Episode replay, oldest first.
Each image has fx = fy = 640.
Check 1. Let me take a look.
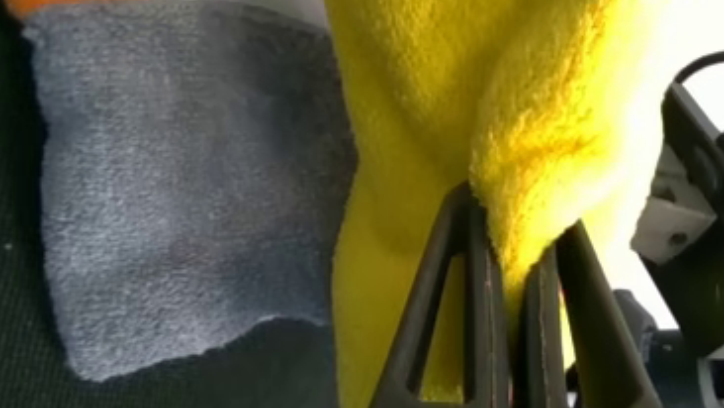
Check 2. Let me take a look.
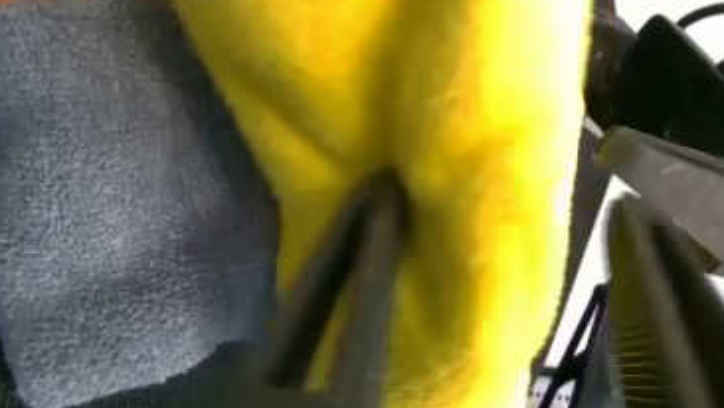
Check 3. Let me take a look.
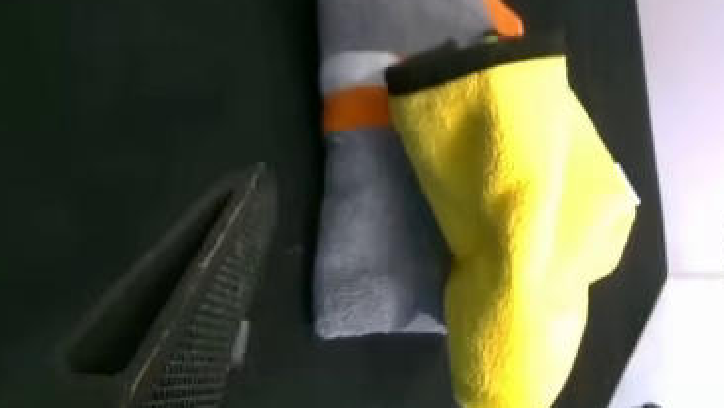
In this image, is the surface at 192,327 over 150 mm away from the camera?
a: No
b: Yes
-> a
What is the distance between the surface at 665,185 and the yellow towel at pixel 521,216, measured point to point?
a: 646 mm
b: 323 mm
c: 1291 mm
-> a
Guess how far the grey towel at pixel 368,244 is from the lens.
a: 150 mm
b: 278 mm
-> b
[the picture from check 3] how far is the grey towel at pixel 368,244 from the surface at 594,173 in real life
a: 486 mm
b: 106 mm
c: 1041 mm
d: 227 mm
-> b
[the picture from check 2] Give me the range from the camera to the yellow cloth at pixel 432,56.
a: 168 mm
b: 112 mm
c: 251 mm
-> b
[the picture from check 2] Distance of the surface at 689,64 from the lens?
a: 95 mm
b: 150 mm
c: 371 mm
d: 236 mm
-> d
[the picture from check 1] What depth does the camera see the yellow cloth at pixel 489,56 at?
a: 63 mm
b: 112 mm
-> b
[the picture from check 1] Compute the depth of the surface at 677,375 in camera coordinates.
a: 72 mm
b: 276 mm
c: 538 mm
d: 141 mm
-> c
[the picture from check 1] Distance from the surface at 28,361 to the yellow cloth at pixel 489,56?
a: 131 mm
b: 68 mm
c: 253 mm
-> a
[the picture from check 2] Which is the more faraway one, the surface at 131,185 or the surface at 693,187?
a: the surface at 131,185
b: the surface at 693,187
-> b
